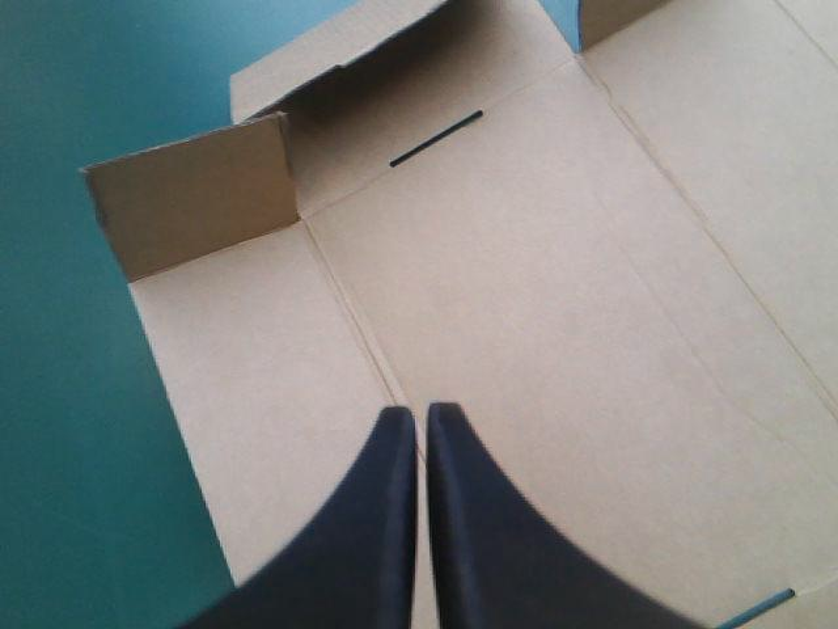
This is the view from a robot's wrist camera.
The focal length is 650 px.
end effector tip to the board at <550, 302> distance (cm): 22.6
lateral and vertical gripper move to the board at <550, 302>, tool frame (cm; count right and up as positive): (7.1, -5.6)
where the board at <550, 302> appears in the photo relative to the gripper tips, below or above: above
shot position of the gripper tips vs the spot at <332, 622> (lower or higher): higher
